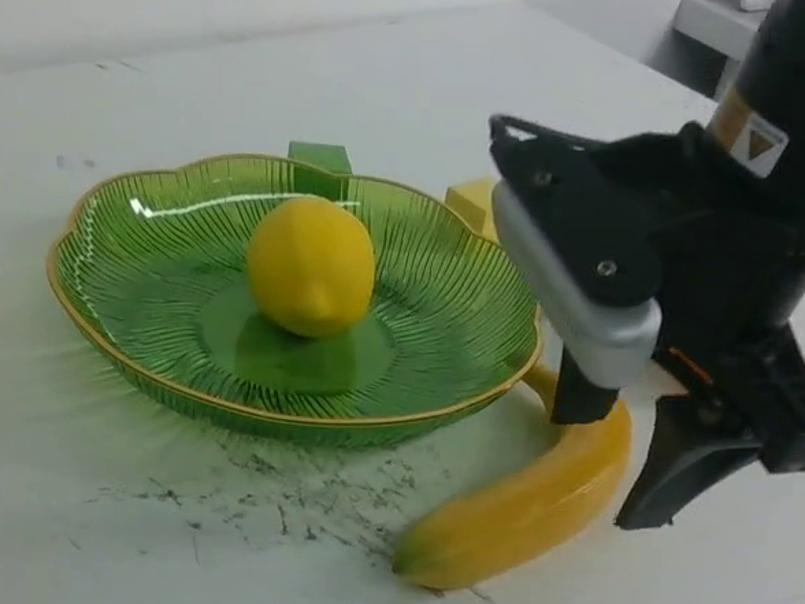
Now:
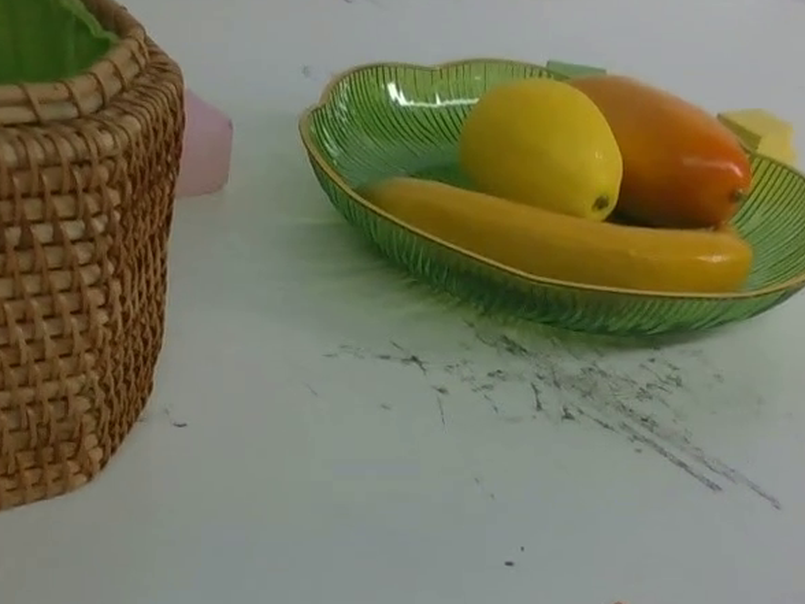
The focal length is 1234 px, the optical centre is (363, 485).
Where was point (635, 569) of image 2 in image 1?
out of view
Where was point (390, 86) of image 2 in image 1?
[135, 202]
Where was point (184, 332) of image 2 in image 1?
out of view
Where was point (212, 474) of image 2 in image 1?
out of view
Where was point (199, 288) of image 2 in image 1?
out of view
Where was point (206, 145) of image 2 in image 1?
out of view
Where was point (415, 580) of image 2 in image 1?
out of view
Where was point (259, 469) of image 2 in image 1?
out of view
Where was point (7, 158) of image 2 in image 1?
out of view
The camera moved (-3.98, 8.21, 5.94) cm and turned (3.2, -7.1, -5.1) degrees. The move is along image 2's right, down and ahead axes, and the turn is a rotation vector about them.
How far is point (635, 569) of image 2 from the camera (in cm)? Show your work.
Same point in image 1: out of view, so can't triangulate
Estimated depth ≈ 42.5 cm
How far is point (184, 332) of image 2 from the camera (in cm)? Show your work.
Same point in image 1: out of view, so can't triangulate
Estimated depth ≈ 48.8 cm
